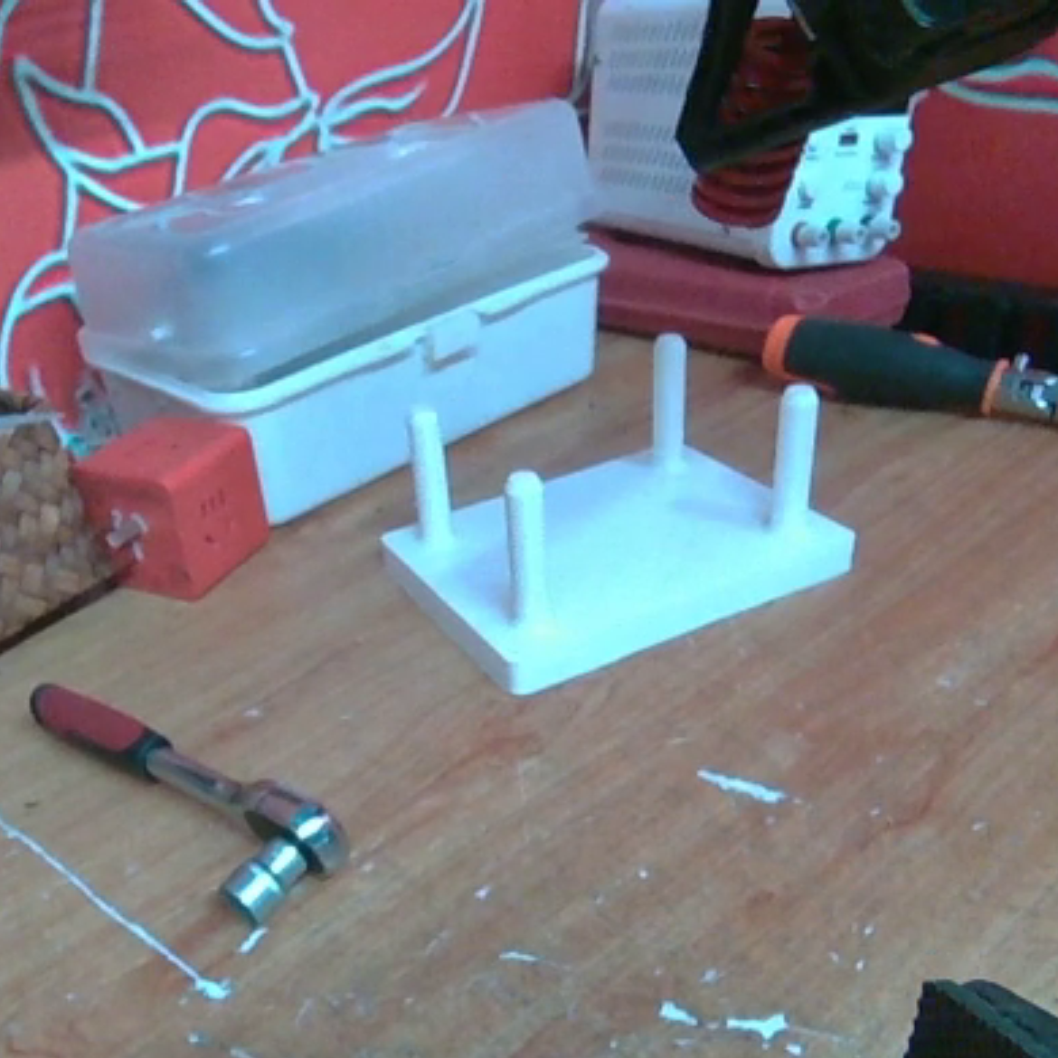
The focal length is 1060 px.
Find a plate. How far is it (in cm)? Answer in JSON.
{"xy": [617, 557], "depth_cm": 42.9}
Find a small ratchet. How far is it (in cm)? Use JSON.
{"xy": [183, 774], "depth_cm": 34.8}
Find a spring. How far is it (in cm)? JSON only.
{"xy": [747, 196], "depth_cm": 32.0}
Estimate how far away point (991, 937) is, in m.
0.275
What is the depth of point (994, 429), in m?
0.514
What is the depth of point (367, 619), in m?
0.440
